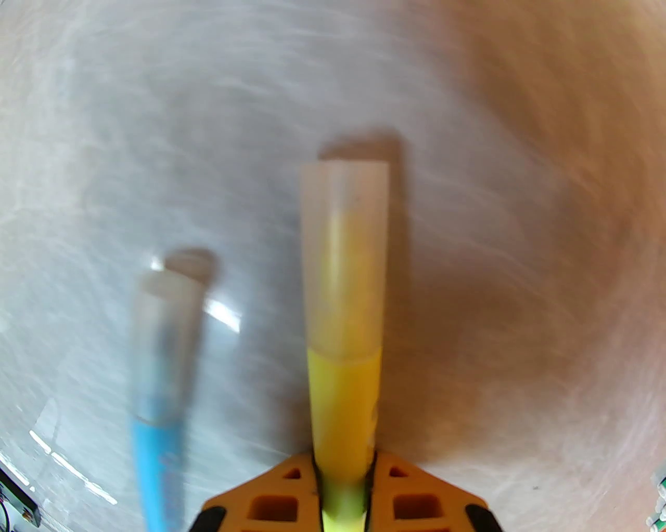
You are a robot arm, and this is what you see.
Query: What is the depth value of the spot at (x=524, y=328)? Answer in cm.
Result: 7.7 cm
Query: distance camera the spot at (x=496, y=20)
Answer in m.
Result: 0.052 m
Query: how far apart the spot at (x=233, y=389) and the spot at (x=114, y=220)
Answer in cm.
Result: 5.1 cm
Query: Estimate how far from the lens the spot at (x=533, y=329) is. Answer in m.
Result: 0.077 m
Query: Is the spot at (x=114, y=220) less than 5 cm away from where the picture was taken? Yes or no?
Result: No
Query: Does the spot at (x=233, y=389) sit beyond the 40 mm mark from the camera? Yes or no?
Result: Yes
